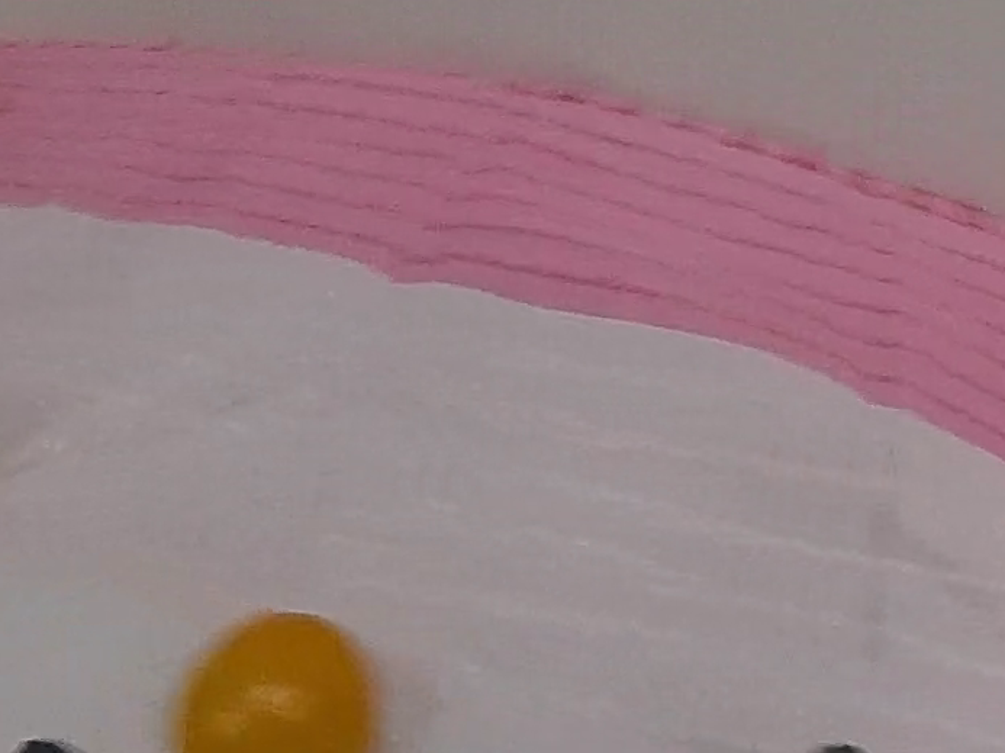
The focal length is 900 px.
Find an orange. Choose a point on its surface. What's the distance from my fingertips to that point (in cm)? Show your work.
Where the fingertips would meet: at (446, 745), depth: about 12.9 cm
Orange: at (277, 716), depth: about 14.6 cm
Forward = object depth - fingertip depth = 14.6 - 12.9 = 1.7 cm
Right of the fingertips: about -2.8 cm
Down from the fingertips: about 0.0 cm
Total distance = sqrt(forward^2 + right^2 + down^2) = sqrt(1.7^2 + (-2.8)^2 + 0.0^2) = 3.3 cm
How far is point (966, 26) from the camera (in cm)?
26.2
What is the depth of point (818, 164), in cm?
32.1
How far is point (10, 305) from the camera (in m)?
0.260
